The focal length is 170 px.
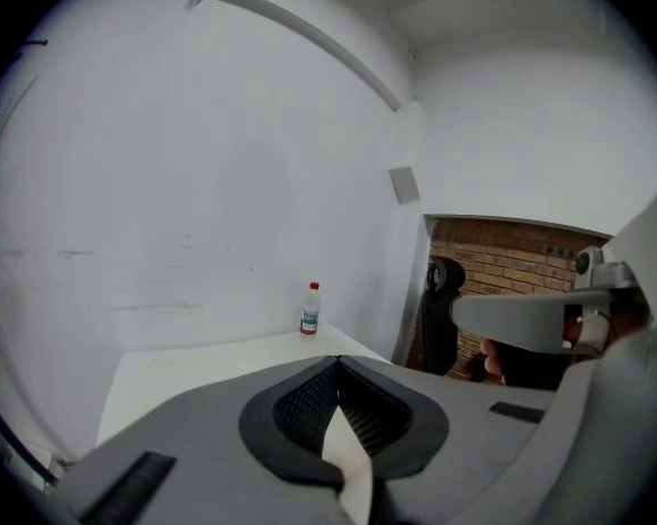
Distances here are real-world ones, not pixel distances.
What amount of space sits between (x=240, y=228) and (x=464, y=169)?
1.20 m

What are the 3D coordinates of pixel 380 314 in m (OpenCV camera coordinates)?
(0.352, 0.352, 1.086)

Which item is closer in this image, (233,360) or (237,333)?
(233,360)

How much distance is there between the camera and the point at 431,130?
901mm

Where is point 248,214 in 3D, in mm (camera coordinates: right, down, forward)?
(-262, -158, 518)

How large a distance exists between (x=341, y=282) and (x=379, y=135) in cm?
90.2

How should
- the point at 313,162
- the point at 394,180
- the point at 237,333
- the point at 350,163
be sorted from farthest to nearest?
1. the point at 394,180
2. the point at 350,163
3. the point at 313,162
4. the point at 237,333

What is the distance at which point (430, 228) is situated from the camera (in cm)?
105.9

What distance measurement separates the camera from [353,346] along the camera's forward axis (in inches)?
24.28

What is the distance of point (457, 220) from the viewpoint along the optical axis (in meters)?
0.94

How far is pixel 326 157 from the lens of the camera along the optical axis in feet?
2.19

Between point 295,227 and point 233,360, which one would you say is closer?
point 233,360

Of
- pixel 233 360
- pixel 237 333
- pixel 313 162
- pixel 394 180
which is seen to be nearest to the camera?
pixel 233 360

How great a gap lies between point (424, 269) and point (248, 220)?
3.597 feet

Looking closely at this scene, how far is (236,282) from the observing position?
1.721 ft

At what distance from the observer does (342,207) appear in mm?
760

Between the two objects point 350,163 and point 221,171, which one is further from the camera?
point 350,163

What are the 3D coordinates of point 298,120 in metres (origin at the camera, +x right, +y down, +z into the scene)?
(-0.123, -0.557, 0.553)

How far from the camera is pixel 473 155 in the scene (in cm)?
71.5

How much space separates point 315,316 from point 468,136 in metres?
1.35

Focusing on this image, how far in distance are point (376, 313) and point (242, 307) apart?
821mm

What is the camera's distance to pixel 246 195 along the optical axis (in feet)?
1.65

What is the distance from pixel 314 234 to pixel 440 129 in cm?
115.5
